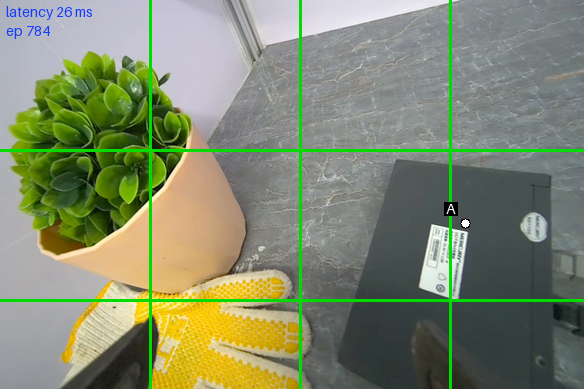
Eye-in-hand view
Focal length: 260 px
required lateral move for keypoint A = right
